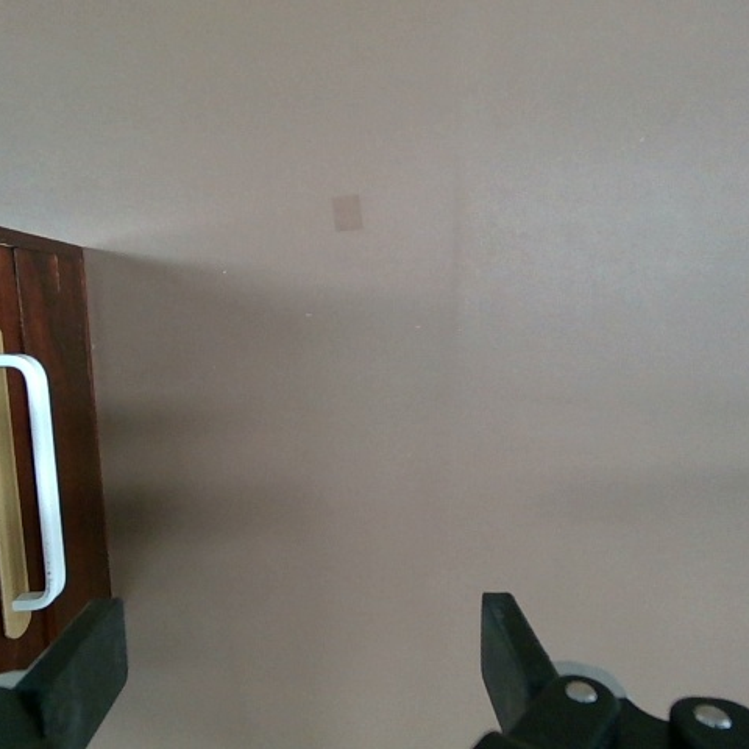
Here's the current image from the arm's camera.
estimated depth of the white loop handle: 39.4 cm.
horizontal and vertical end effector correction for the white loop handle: Left: 18.8 cm; up: 1.3 cm.
